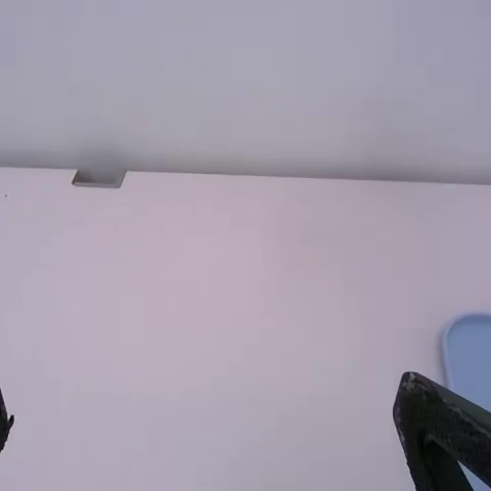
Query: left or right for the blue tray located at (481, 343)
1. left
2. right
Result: 2
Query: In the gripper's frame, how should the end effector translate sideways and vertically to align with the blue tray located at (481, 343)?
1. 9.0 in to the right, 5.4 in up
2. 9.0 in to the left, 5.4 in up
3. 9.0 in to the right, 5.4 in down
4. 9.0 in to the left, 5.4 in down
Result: 3
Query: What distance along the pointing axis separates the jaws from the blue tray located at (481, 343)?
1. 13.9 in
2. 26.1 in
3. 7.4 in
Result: 3
